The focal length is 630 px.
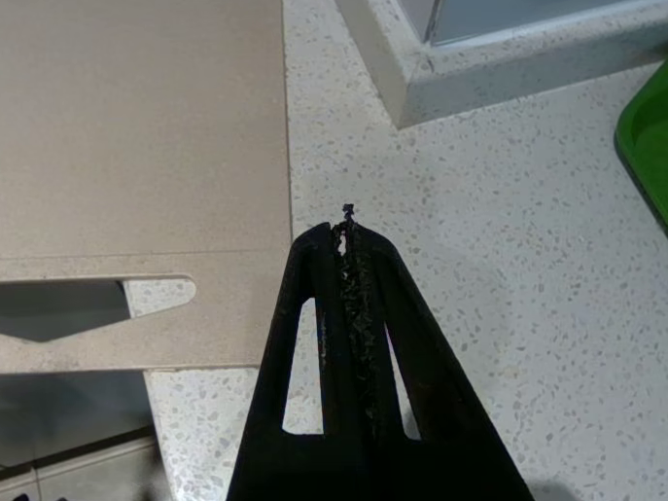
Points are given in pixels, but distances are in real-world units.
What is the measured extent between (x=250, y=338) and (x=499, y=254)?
0.135 metres

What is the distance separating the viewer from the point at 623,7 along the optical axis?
14.01 inches

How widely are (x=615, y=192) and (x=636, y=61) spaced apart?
0.290 ft

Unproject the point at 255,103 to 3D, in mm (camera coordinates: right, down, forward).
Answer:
(-47, -86, 366)

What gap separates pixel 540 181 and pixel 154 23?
9.90 inches

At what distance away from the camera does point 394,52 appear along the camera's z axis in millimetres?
338

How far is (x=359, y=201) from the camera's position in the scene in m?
0.342

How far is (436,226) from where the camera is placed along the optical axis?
1.107ft

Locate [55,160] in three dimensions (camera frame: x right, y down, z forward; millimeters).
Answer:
(-156, -51, 339)

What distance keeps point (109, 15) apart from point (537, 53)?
0.849 feet

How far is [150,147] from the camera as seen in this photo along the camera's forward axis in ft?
1.141

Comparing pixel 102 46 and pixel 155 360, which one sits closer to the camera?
pixel 155 360

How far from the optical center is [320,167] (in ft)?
1.152

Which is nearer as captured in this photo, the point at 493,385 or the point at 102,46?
the point at 493,385

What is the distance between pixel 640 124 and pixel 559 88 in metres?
0.049

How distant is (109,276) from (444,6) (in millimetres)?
216

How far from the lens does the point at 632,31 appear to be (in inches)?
14.08

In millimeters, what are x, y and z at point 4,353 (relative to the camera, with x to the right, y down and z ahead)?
(-162, 51, 292)

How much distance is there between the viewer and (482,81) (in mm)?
353

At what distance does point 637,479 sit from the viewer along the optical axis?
280 mm
